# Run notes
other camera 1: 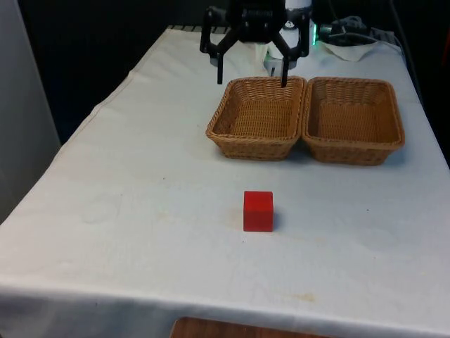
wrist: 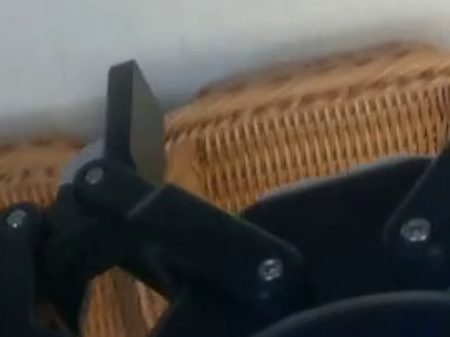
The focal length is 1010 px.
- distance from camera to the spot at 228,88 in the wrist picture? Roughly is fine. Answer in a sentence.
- In camera coordinates, the spot at 228,88 in the wrist picture has a depth of 50 cm.
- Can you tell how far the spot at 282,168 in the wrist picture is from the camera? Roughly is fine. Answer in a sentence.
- From the lens, the spot at 282,168 in the wrist picture is about 55 cm away.
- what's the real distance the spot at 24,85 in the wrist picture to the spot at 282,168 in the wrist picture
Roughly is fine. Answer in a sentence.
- The spot at 24,85 in the wrist picture and the spot at 282,168 in the wrist picture are 15 cm apart.
